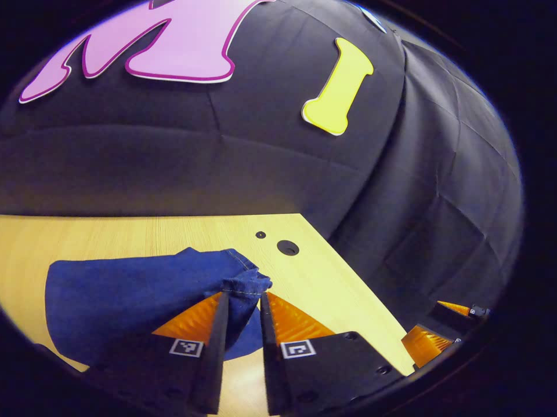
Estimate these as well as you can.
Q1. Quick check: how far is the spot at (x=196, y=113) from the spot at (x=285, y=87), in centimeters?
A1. About 15.5 centimeters

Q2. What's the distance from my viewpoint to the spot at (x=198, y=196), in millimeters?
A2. About 353 millimeters

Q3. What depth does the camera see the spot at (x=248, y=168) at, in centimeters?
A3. About 35.1 centimeters

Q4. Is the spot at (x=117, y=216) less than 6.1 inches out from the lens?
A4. No

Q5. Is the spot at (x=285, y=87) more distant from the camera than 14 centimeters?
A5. Yes

